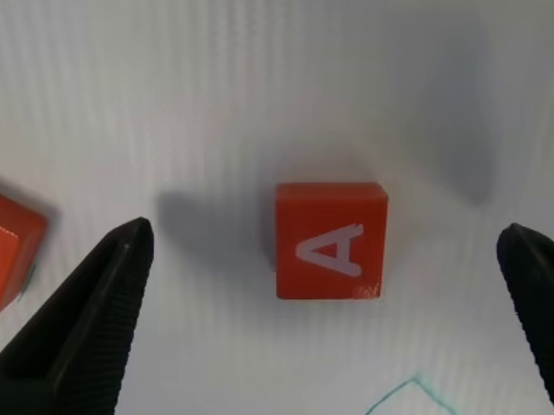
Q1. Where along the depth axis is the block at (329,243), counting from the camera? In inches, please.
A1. 4.8 in

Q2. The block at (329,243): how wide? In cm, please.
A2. 2.8 cm

